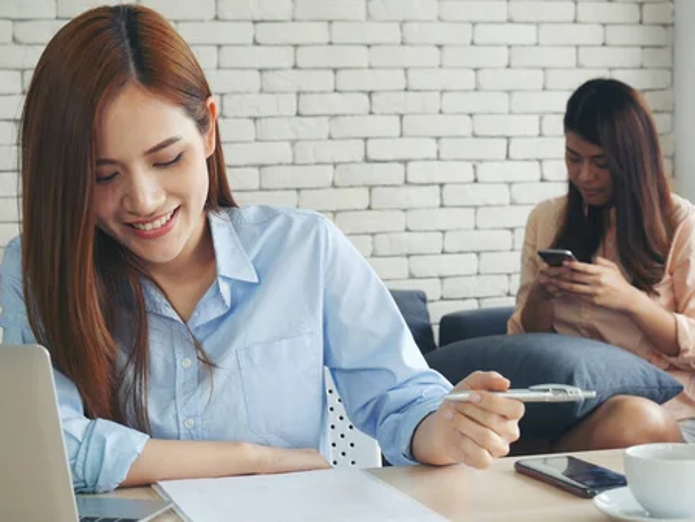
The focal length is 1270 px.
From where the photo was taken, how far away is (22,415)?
3.73ft

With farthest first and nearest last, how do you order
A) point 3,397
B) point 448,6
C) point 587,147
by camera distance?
point 448,6 > point 587,147 > point 3,397

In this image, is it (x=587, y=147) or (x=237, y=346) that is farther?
(x=587, y=147)

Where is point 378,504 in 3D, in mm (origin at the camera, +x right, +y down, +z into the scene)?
(36, 280, 1466)

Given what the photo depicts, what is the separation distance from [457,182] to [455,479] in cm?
249

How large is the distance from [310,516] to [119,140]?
589mm

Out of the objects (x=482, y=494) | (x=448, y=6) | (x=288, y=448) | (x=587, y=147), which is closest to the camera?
(x=482, y=494)

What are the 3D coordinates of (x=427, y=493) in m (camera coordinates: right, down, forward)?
(0.10, 0.28, 1.53)

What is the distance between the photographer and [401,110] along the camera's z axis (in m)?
3.95

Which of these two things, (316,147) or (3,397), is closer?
(3,397)

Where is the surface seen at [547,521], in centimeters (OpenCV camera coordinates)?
(22, 28, 139)

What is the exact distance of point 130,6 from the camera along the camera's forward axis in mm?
1766

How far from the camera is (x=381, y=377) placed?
1.90m

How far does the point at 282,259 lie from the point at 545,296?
5.19 ft

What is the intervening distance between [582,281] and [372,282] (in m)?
1.33

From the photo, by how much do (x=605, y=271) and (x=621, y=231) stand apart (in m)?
0.19

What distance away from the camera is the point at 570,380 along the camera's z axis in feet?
9.75

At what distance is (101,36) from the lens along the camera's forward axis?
1700mm

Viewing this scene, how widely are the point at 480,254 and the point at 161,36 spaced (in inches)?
95.7

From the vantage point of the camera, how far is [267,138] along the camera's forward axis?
3.82 meters

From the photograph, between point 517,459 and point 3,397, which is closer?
point 3,397

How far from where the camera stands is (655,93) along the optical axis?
422 cm

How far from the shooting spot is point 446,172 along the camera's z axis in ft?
13.2
